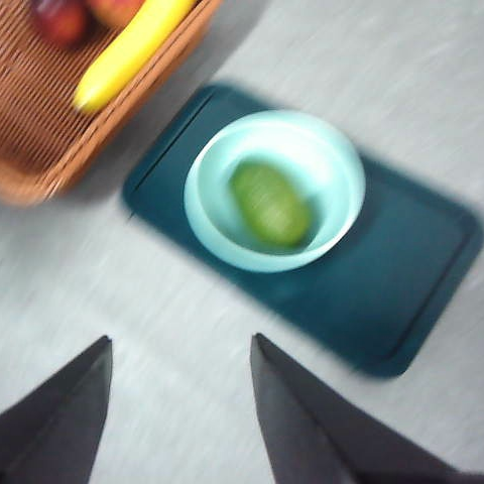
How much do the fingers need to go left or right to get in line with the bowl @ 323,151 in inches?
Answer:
Just about 4.2 in to the right.
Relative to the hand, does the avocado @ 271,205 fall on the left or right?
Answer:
Right, as far as I can tell.
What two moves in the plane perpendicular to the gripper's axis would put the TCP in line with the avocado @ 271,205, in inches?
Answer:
Move 2.6 in to the right and 0.9 in down.
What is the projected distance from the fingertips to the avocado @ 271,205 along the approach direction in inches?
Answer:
Looks like 8.2 in.
